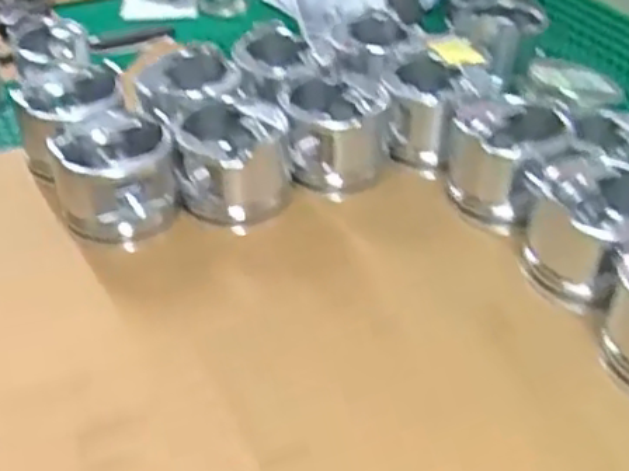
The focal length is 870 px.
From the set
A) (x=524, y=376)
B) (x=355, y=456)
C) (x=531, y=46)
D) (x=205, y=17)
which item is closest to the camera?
(x=355, y=456)

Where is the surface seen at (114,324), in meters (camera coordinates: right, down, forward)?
(-0.152, 0.068, 0.656)

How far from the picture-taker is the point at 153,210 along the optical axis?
0.700 m

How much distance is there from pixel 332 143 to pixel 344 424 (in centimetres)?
26.1

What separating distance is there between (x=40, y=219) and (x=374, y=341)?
0.329 metres

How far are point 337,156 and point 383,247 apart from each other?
9.3cm

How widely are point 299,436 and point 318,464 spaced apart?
2.4cm

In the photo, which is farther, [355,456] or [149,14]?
[149,14]

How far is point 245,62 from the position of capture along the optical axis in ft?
2.696

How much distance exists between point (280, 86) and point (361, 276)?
20.2 cm

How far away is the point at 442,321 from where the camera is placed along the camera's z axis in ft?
2.122

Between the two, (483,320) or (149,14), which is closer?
(483,320)

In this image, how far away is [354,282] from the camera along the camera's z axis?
0.670m

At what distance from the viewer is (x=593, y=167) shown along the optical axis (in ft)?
2.199

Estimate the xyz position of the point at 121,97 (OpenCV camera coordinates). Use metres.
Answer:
(-0.167, -0.120, 0.749)

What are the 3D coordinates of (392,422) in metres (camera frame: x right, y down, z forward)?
(0.051, 0.124, 0.573)

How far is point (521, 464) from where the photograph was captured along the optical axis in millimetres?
549

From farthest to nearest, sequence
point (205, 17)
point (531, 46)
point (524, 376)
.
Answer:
point (205, 17), point (531, 46), point (524, 376)

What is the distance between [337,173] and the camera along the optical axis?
75.0cm

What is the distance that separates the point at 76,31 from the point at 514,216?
0.598 m

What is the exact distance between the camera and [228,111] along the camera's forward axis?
76.1 centimetres

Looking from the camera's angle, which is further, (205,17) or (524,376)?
(205,17)

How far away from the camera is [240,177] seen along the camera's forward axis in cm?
69.3
